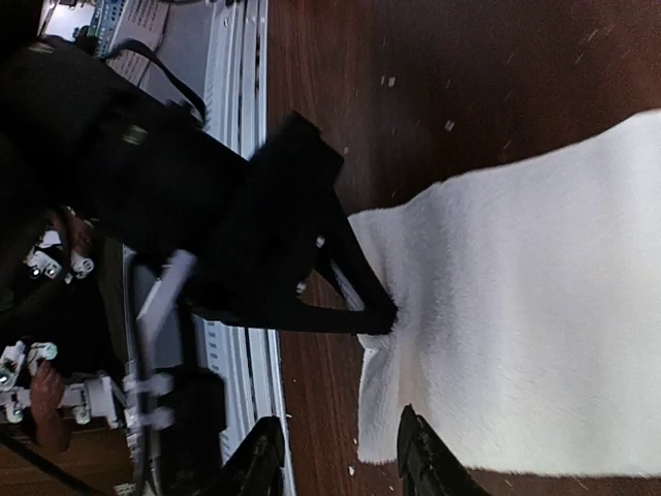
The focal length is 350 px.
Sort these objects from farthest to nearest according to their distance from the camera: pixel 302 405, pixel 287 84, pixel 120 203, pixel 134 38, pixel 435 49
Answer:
pixel 134 38 → pixel 287 84 → pixel 302 405 → pixel 435 49 → pixel 120 203

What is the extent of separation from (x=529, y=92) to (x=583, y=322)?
0.11 meters

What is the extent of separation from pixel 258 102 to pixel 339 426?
0.28m

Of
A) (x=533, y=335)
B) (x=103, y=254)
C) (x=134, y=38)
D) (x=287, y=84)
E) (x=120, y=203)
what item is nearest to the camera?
(x=120, y=203)

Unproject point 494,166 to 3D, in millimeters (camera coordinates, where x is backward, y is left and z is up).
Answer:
(-155, -77, 38)

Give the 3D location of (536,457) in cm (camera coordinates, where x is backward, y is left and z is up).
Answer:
(-12.9, -9.7, -10.2)

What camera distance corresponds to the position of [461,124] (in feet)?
0.55

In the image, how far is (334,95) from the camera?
23.5 cm

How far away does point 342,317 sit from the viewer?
0.494 ft

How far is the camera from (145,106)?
0.11 metres

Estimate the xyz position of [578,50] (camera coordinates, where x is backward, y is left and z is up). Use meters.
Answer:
(-0.121, -0.116, 0.093)

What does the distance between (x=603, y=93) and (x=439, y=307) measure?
13.4cm

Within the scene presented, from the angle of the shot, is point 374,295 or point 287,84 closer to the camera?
point 374,295

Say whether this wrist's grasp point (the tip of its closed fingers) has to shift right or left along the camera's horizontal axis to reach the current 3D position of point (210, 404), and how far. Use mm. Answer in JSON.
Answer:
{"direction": "left", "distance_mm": 45}

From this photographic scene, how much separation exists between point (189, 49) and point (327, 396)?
20.89 inches

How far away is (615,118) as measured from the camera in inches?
4.41

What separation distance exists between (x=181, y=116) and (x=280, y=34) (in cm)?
23.1

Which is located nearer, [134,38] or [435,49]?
[435,49]

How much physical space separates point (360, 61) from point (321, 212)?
141 millimetres

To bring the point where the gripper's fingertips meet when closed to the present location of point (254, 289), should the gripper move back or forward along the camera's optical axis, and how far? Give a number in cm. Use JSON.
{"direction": "forward", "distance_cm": 3.0}

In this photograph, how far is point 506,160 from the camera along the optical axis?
151mm

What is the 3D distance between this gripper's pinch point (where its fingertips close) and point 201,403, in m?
0.05

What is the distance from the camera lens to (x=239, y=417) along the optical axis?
302 millimetres

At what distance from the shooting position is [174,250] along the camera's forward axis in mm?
115

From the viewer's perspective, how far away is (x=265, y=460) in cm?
7.7

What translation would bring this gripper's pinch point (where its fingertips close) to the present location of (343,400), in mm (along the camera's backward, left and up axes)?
(-126, -3, -48)
